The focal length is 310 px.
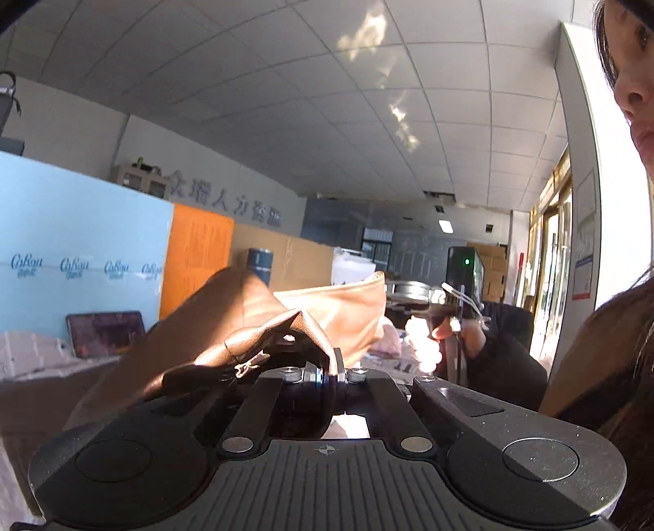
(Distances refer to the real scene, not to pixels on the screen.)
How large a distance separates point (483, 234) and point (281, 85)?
4.412 meters

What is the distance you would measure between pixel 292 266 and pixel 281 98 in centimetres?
263.0

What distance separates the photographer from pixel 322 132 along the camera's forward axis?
346.8cm

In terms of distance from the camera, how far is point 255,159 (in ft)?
15.554

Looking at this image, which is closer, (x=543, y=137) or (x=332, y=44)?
(x=332, y=44)

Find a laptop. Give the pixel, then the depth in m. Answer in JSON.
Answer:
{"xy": [106, 333], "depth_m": 0.402}

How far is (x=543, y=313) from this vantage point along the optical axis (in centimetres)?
327.8

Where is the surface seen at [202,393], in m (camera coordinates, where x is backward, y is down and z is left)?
(-0.081, 0.034, 0.037)

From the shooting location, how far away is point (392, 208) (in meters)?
5.814

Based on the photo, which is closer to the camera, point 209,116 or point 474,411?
point 474,411

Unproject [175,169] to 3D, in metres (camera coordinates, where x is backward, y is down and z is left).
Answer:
(-3.888, -1.658, 2.244)

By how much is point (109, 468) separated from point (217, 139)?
4.767 meters

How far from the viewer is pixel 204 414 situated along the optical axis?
69mm

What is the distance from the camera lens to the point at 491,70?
5.370ft

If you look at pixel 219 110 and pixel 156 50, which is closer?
pixel 156 50

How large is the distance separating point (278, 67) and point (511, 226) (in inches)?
176.02

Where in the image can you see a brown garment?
(229, 327)

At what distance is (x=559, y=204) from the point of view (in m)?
2.871

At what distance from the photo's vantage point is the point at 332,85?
2.411 m
